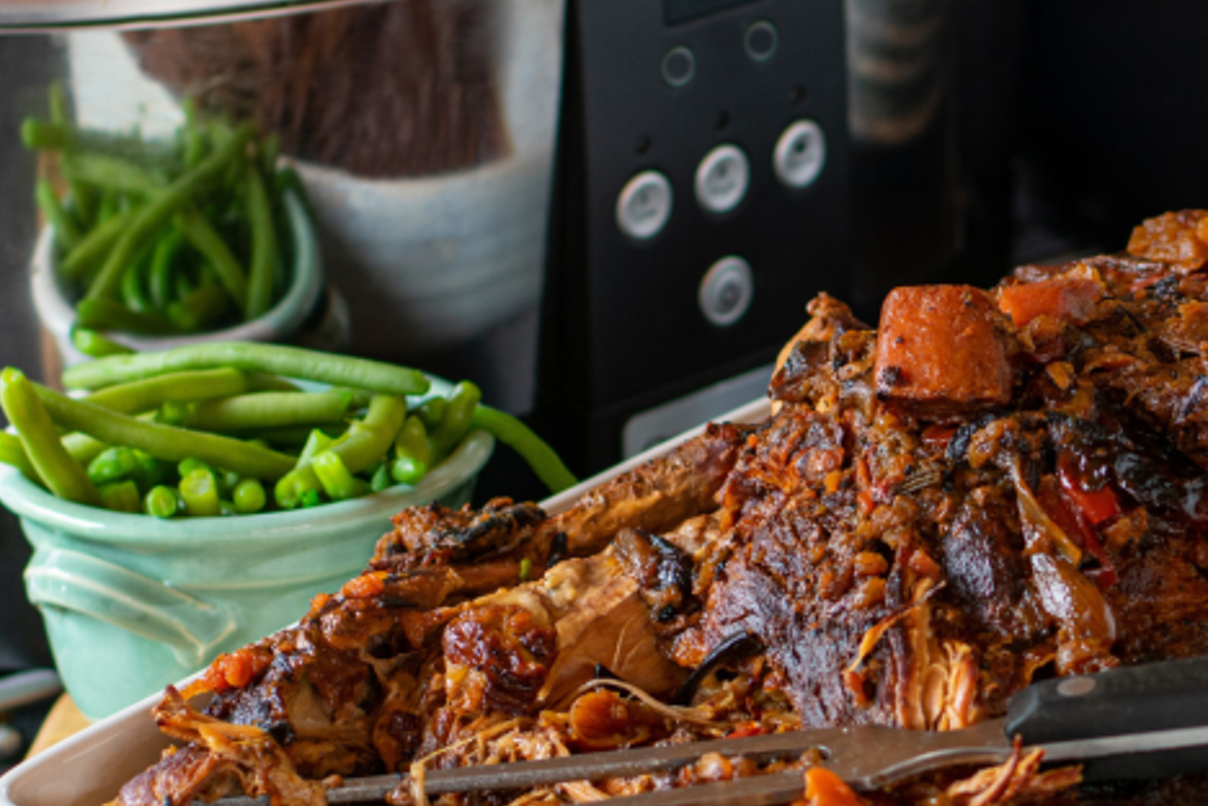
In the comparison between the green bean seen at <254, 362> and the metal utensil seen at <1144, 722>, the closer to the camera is the metal utensil.
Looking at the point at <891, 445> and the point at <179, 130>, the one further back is the point at <179, 130>.
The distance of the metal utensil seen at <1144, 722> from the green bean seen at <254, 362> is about 24.7 centimeters.
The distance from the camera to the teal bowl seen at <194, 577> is 65.3 centimeters.
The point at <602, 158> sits 73.6 centimeters from the camera.
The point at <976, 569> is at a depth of 57.1 centimeters.
